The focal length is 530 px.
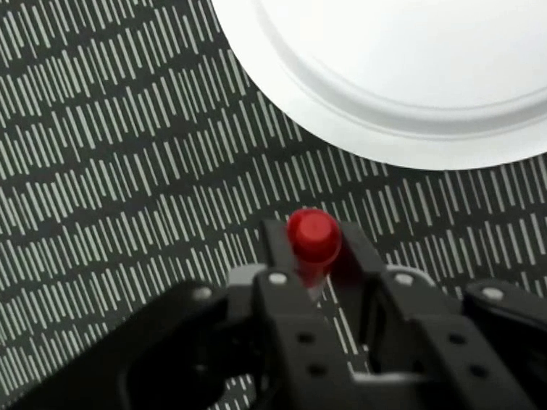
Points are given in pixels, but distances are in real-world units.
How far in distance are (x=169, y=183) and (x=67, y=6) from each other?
0.396ft

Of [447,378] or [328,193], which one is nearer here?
[447,378]

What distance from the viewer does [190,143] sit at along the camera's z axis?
0.315 metres

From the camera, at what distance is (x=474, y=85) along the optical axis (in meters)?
0.293

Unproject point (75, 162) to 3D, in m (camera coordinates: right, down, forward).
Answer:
(-0.125, -0.027, 0.324)

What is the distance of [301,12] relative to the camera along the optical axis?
0.292 meters

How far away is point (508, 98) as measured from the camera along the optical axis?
29.3 centimetres

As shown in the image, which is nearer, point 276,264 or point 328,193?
point 276,264

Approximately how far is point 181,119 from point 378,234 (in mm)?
133

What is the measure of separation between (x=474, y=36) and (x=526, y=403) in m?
0.244

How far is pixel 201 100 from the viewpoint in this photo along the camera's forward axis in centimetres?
30.9

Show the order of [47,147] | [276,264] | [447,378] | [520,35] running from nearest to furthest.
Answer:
1. [447,378]
2. [276,264]
3. [520,35]
4. [47,147]

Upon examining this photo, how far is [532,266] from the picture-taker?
0.312 m

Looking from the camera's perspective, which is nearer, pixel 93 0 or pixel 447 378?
pixel 447 378

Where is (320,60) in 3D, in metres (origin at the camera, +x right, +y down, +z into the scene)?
(0.025, -0.080, 0.297)

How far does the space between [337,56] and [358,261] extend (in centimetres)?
17.8

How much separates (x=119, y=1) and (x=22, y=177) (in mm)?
128

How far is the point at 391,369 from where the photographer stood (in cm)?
12.4

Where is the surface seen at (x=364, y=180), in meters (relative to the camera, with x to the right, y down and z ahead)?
(0.051, -0.014, 0.311)

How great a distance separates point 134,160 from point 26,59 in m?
0.091

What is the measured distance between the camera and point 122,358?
96 millimetres

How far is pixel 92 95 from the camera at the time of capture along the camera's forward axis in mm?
313

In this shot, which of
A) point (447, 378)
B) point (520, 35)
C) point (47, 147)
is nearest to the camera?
point (447, 378)
